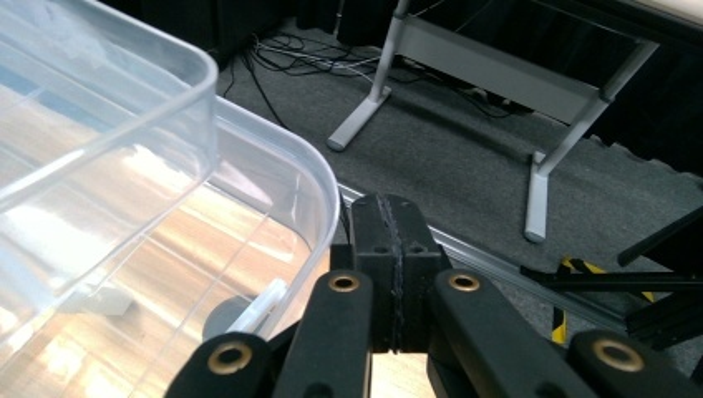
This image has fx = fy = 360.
### Say the depth of the surface at (606, 294). Round it.
around 118 cm

### depth from camera for the surface at (458, 377)
Round it.
around 7 cm

### The surface at (584, 279) or the surface at (569, 153), which one's closer?
the surface at (584, 279)

### For the log: distance between the surface at (606, 294) and the surface at (455, 332)? Round it.
around 142 cm

### How far is the surface at (667, 80) from me, looking through this camera? Round it.
around 149 cm

### how far apart the surface at (569, 153) and the surface at (458, 377)
Round it.
around 188 cm

### How much distance separates the camera from the surface at (543, 219)? Round it.
around 129 cm

### Is the surface at (455, 332) in excess of 4 cm from the lens?
yes

